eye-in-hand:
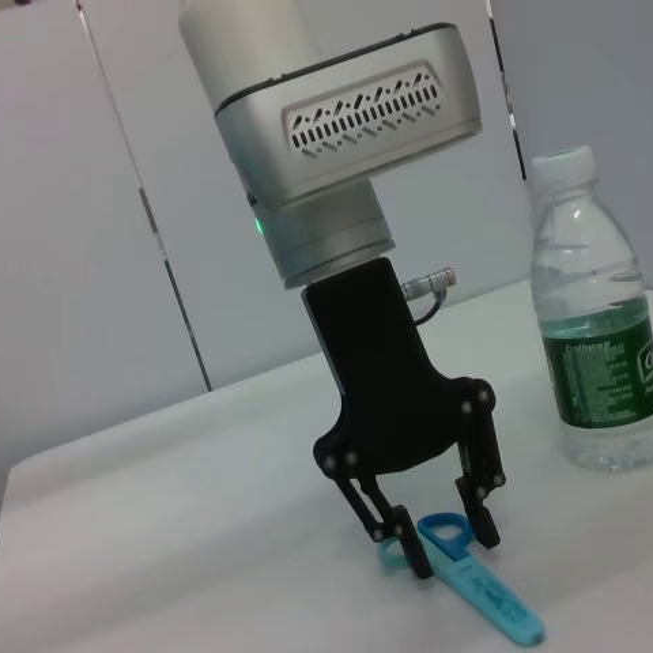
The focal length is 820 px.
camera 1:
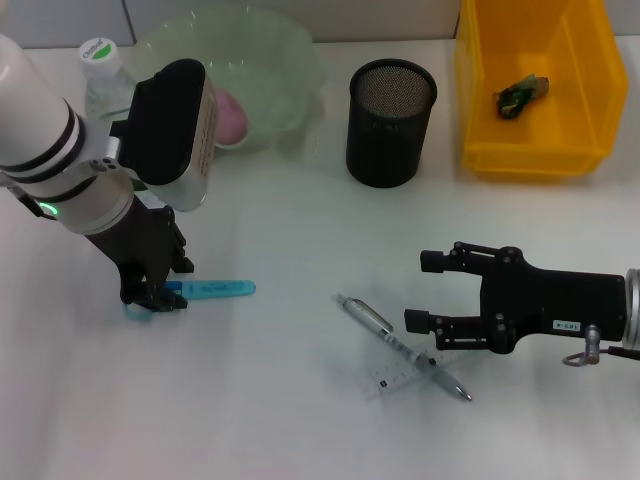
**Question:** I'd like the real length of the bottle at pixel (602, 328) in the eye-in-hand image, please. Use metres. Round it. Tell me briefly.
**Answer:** 0.18 metres, roughly.

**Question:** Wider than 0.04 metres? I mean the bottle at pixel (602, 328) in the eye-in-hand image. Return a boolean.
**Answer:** True

